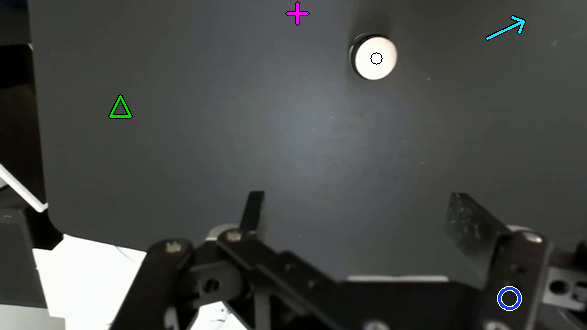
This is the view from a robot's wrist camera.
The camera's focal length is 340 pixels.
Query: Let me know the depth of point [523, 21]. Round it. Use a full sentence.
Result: The distance from the camera to point [523, 21] is 53 cm.
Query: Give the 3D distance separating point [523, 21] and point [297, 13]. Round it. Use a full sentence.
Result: Taking depth into account, point [523, 21] and point [297, 13] are 36 cm apart.
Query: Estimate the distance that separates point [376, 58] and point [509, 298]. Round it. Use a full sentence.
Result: distance from point [376, 58] to point [509, 298] is roughly 43 cm
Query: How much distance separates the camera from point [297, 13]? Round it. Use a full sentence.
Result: From the lens, point [297, 13] is about 55 cm away.
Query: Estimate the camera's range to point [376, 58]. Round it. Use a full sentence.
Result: From the viewpoint of this photo, point [376, 58] is 46 cm away.
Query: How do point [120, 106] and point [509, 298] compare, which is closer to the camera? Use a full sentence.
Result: For point [120, 106] versus point [509, 298], closer to the camera is point [509, 298].
